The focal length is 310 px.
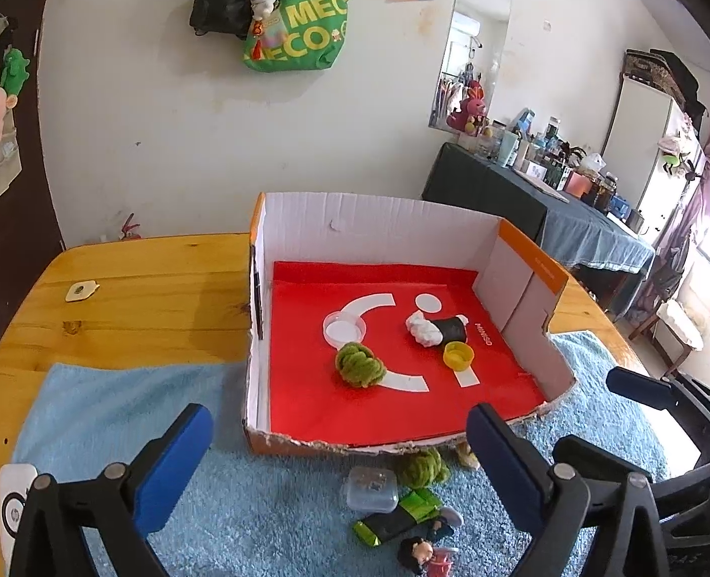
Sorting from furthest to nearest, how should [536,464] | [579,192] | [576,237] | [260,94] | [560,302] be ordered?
[579,192] > [260,94] > [576,237] > [560,302] > [536,464]

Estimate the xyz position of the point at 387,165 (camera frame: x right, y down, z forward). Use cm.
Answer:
(14.9, -55.3, 130.4)

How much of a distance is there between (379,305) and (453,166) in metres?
1.099

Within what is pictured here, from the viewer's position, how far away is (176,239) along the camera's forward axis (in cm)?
40.6

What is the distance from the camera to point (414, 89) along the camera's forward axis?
1.097 m

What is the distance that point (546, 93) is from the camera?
1.150 m

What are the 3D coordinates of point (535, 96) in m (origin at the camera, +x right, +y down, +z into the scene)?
(0.929, -1.007, 1.158)

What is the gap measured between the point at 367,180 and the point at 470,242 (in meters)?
1.061

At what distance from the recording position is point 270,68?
85.1cm

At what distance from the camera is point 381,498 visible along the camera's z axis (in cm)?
16.5

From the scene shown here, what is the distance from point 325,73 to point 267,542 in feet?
4.299

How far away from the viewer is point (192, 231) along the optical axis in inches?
49.00

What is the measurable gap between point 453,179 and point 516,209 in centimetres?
40.1

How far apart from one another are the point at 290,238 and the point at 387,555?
0.300 m

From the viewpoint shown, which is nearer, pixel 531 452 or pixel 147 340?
pixel 531 452

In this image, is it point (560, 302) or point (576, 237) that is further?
point (576, 237)

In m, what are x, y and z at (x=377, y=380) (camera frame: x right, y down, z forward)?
(0.019, 0.075, 0.244)

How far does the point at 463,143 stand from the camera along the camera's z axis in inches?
48.93

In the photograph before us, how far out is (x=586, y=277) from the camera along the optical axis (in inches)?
61.01

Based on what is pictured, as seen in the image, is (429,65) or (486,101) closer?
(429,65)

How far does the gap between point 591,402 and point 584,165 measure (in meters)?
1.613

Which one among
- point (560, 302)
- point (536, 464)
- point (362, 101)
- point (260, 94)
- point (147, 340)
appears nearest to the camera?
point (536, 464)

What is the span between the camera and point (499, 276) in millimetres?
352
